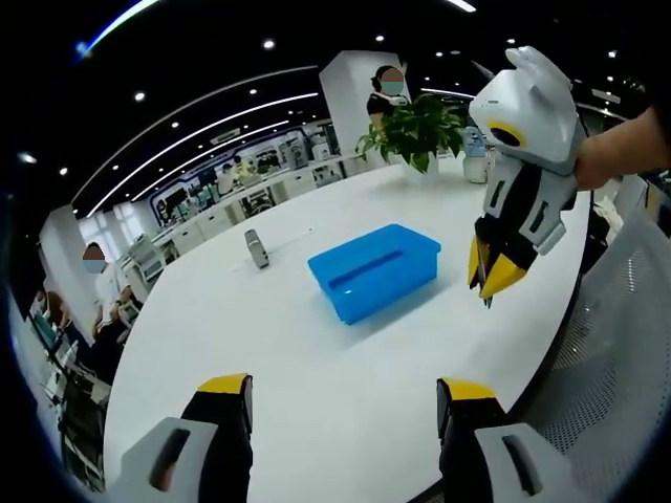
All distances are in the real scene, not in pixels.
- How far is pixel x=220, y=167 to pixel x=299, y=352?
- 5.48 meters.
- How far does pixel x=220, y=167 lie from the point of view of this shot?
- 4.13 meters.
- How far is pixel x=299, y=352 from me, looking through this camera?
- 0.26 meters.
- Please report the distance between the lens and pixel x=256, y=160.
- 4.57 meters.
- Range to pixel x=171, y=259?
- 2.13 meters.
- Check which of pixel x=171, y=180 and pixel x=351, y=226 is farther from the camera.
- Pixel x=171, y=180.
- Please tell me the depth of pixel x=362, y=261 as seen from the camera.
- 0.37 meters.
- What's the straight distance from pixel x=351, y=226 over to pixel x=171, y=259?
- 2.75 meters.
